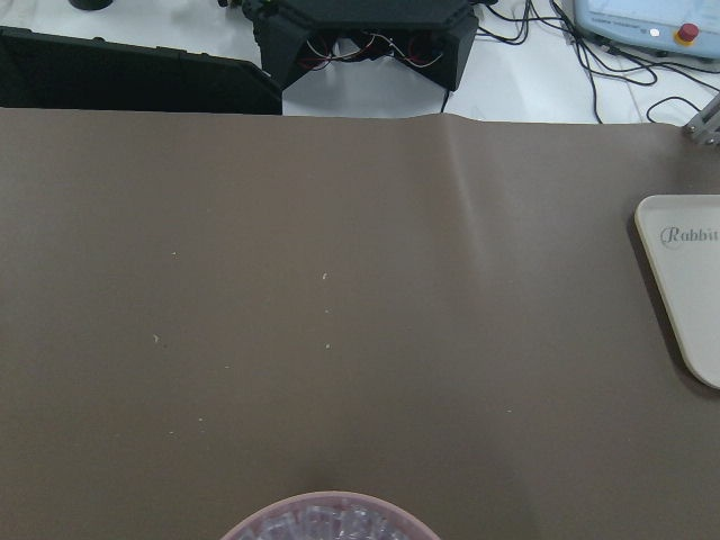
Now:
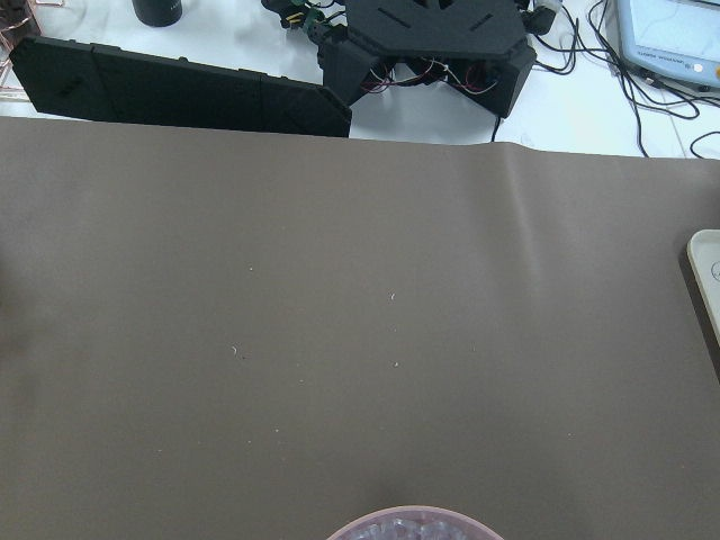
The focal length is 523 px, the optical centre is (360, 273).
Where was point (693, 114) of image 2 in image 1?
[651, 80]
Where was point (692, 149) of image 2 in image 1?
[648, 115]
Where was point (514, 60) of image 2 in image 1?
[454, 29]
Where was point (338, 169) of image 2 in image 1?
[268, 147]
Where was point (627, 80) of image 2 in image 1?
[582, 48]
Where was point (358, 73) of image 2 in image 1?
[289, 48]
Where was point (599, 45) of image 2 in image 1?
[553, 13]
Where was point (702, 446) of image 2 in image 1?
[649, 417]
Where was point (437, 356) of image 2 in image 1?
[370, 336]
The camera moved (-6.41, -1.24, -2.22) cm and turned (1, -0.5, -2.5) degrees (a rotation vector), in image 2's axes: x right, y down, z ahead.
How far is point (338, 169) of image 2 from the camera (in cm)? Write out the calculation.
Same point in image 1: (268, 147)
Lens distortion: small
Without the rotation = (268, 147) rotated by (-1, 0.5, 2.5) degrees = (278, 153)
Disparity in x = 278 - 338 = -60 px
Pixels from centre = 278 - 360 = -82 px
Depth = (focal length * move right - pixels from centre * move ahead) / disparity = (523 * (-6.41) - (-82) * (-2.22)) / (-60) = (-3352.43 - 182.04) / (-60) = -3534.47 / (-60) = 58.9 cm
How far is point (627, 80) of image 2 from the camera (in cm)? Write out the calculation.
Same point in image 1: (582, 48)
Lens distortion: small
Without the rotation = (582, 48) rotated by (-1, 0.5, 2.5) degrees = (595, 68)
Disparity in x = 595 - 627 = -32 px
Pixels from centre = 595 - 360 = 235 px
Depth = (focal length * move right - pixels from centre * move ahead) / disparity = (523 * (-6.41) - 235 * (-2.22)) / (-32) = (-3352.43 - (-521.7)) / (-32) = -2830.73 / (-32) = 88.5 cm
